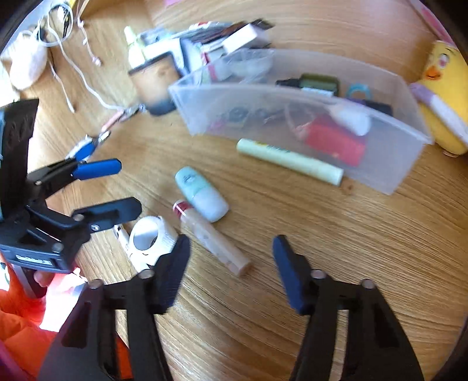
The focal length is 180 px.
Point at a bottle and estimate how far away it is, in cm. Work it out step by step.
Position in the image: (213, 241)
Endpoints: (202, 245), (216, 230)
Span in the image = √((216 − 202)² + (245 − 230)²) = 21 px
Physical span ≈ 1.6 cm
Distance from the camera = focal length × physical span / span in the image = 180 × 1.6 / 21 = 13.7 cm
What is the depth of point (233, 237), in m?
0.140
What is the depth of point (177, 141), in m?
0.242
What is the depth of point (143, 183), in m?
0.209
